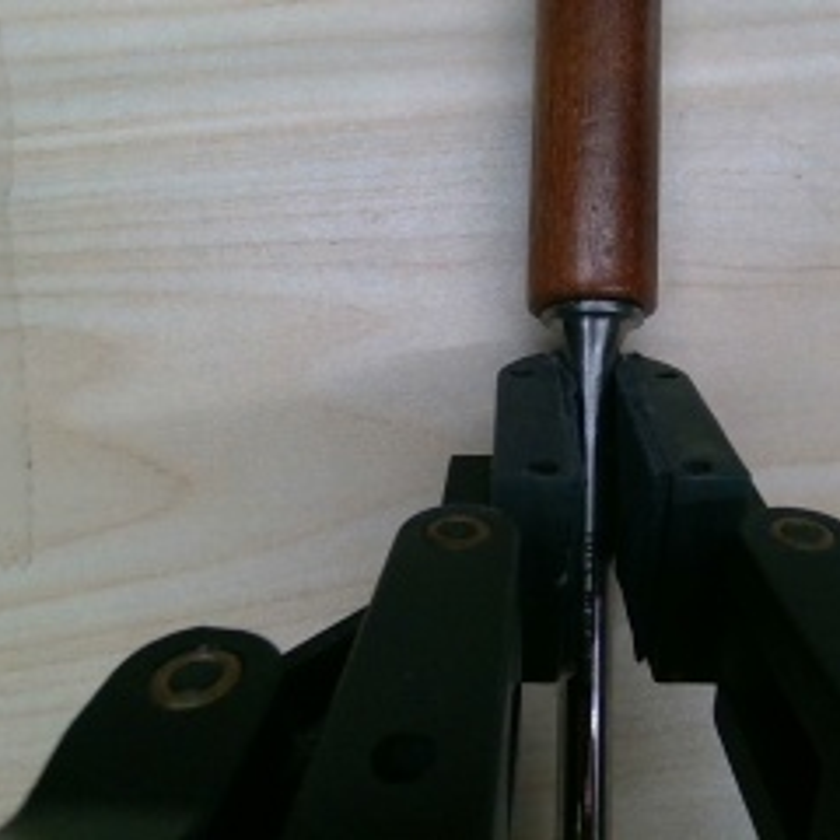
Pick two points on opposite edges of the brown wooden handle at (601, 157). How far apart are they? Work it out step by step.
Physical size ≈ 1.5 cm
Opposite edges: (535, 156), (657, 158)
Size in the image = sqrt((657 - 535)^2 + (158 - 156)^2) = 122 px
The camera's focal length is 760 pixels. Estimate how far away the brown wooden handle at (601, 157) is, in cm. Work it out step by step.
Distance from the camera = focal length * physical size / size in the image = 760 * 1.5 / 122 = 9.3 cm
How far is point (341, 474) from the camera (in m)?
0.112
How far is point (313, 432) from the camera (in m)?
0.112
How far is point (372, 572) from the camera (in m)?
0.110
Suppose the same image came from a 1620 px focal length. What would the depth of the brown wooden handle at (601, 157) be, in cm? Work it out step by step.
Distance from the camera = focal length * physical size / size in the image = 1620 * 1.5 / 122 = 19.9 cm
